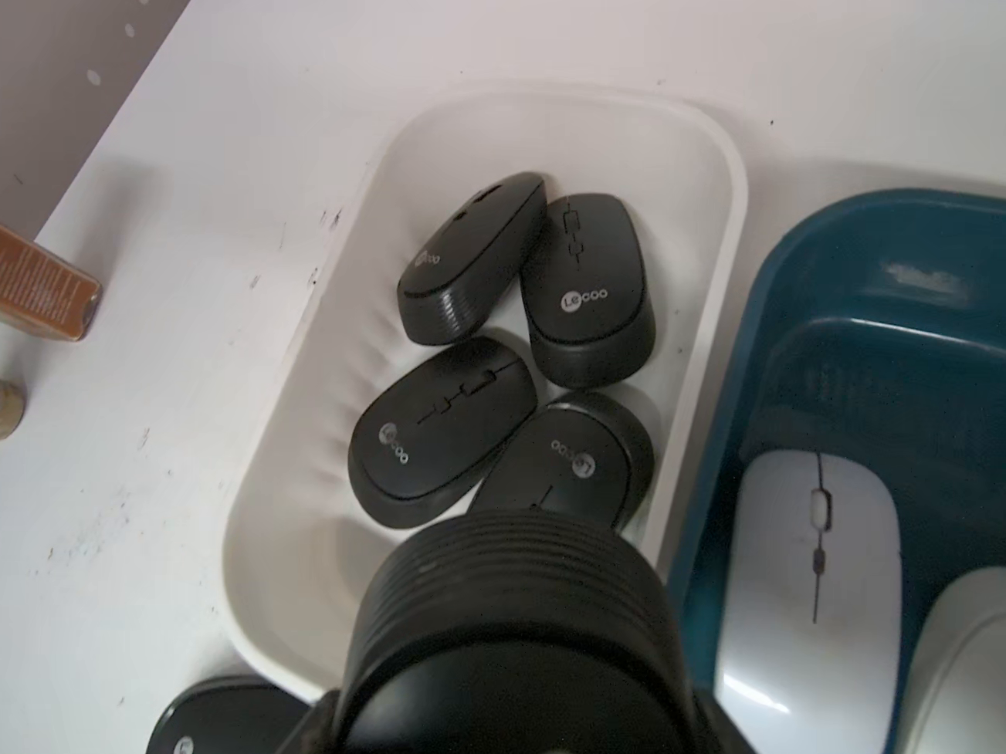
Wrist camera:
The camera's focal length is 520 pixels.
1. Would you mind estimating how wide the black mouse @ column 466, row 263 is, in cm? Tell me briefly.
Approximately 4.2 centimeters.
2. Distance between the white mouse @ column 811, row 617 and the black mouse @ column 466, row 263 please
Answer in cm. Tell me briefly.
18.6 centimeters or so.
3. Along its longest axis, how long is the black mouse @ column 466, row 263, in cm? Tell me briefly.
close to 9.6 centimeters
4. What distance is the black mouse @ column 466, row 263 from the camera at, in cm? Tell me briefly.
23.1 centimeters from the camera.
